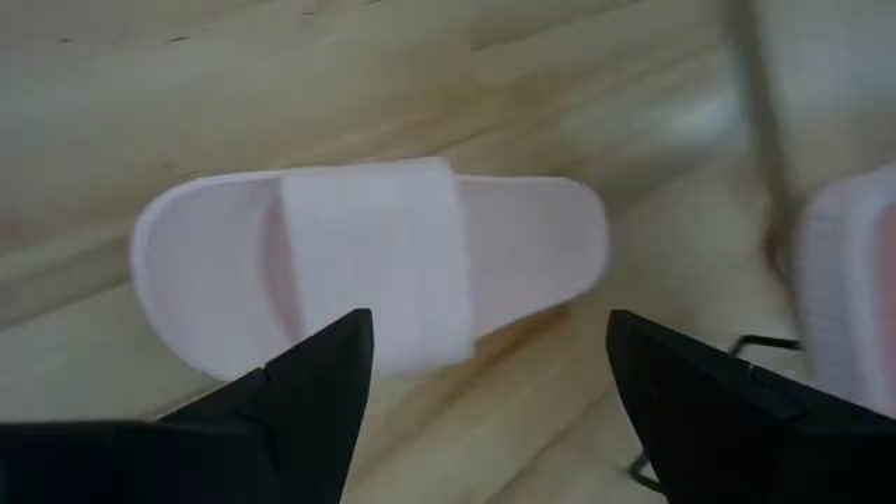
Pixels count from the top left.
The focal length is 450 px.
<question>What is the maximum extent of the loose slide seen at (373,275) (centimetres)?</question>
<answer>24.8 cm</answer>
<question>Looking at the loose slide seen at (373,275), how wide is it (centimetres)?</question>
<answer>8.8 cm</answer>
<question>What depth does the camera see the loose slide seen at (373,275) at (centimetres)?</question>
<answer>18.1 cm</answer>
